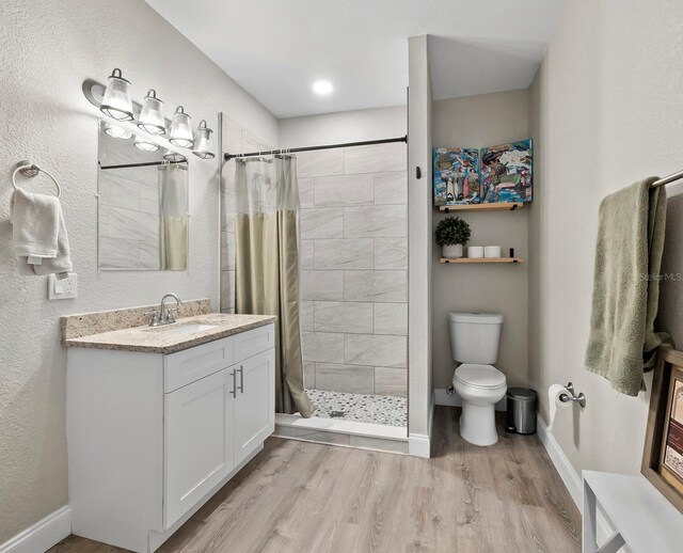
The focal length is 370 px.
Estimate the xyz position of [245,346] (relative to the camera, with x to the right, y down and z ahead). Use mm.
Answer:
(-540, 395, 2096)

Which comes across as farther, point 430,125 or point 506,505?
point 430,125

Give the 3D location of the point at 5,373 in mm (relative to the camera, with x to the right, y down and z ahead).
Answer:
(-1292, 372, 1426)

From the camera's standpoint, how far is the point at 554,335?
2.31 m

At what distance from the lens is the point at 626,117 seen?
1.36 m

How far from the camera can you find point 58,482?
5.29 feet

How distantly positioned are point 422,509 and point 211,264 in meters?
2.00

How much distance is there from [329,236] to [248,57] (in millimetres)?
1538

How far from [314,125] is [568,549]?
3497 mm

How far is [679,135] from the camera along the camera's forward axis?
1.05 metres

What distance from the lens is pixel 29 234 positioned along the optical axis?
1393 mm

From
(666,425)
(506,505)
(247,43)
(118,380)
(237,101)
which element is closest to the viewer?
(666,425)

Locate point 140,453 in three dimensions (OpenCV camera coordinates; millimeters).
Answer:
(-826, 725, 1521)

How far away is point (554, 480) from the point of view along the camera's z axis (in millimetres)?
2045

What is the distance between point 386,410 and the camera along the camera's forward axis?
9.80 feet

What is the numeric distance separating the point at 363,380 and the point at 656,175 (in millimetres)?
2664

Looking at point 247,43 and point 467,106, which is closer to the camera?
point 247,43

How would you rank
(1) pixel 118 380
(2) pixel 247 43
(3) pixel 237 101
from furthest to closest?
(3) pixel 237 101 → (2) pixel 247 43 → (1) pixel 118 380

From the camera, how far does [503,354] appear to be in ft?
10.1

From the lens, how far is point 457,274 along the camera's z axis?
3174mm

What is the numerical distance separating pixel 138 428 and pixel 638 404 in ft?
6.17

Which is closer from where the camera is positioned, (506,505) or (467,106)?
(506,505)

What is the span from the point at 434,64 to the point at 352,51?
2.08 feet
